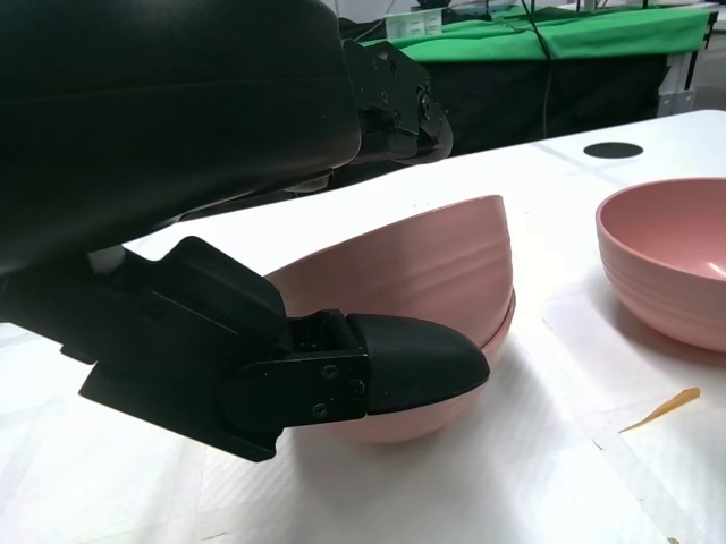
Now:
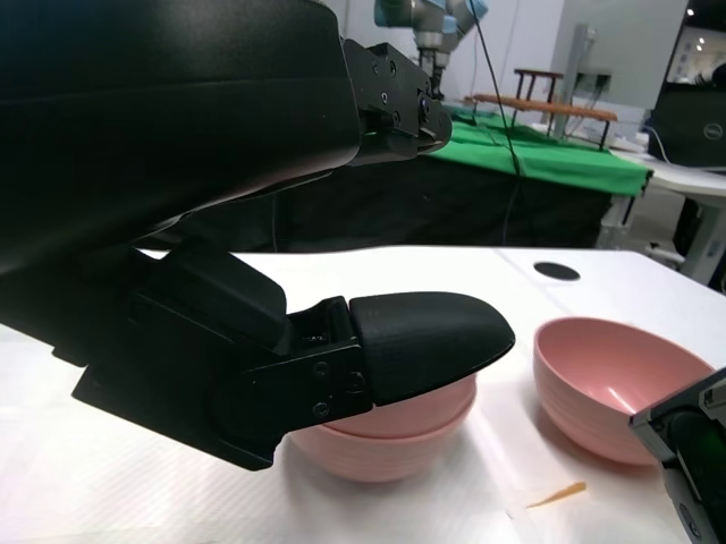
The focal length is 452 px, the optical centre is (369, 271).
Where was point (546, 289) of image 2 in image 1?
[602, 171]
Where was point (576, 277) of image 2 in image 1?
[639, 151]
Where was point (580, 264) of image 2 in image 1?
[641, 137]
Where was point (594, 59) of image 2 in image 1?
out of view
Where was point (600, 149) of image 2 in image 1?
[644, 6]
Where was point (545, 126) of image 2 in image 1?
[572, 5]
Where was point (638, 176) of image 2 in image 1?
[698, 23]
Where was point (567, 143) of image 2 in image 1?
[603, 10]
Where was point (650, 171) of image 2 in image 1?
[713, 14]
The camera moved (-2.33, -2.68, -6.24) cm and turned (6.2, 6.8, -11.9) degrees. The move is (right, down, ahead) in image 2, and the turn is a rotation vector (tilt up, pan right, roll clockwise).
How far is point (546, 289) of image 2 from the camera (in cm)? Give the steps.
In image 1: (602, 171)
Lens distortion: small
Corrected for the turn = (602, 171) rotated by (-6.2, -6.8, 11.9) degrees = (545, 266)
Parallax in y = 266 - 289 = -23 px
Pixels from centre = 266 - 271 = -5 px
Depth = (focal length * move down - pixels from centre * move ahead) / parallax = (452 * (-2.68) - (-5) * (-6.24)) / (-23) = (-1211.36 - 31.2) / (-23) = -1242.56 / (-23) = 54.0 cm
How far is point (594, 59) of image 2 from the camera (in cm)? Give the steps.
In image 1: out of view, so can't triangulate
Depth by eye: about 139.6 cm
